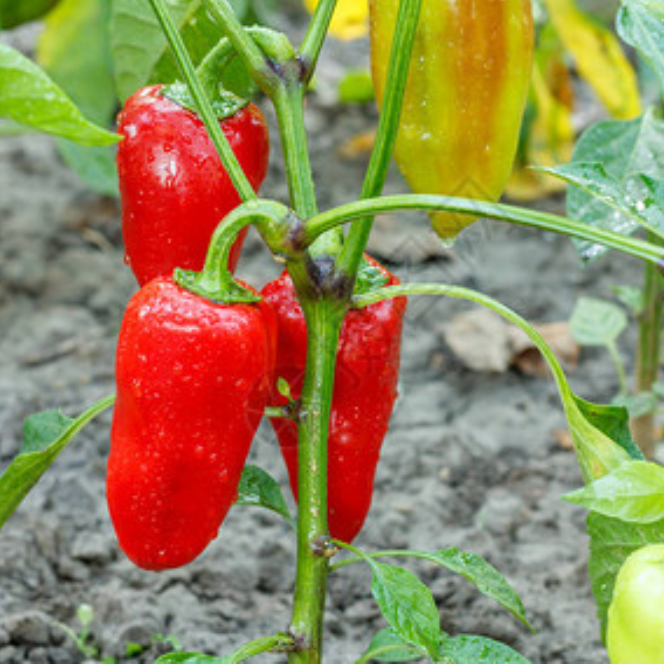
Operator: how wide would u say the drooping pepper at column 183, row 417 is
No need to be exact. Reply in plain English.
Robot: The drooping pepper at column 183, row 417 is approximately 5 centimetres in width.
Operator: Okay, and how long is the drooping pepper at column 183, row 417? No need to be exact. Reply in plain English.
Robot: Based on the photo, the length of the drooping pepper at column 183, row 417 is estimated at 9 centimetres.
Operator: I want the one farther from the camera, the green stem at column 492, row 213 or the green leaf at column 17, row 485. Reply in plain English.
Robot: Measured from the camera, the farther of the green stem at column 492, row 213 and the green leaf at column 17, row 485 is the green leaf.
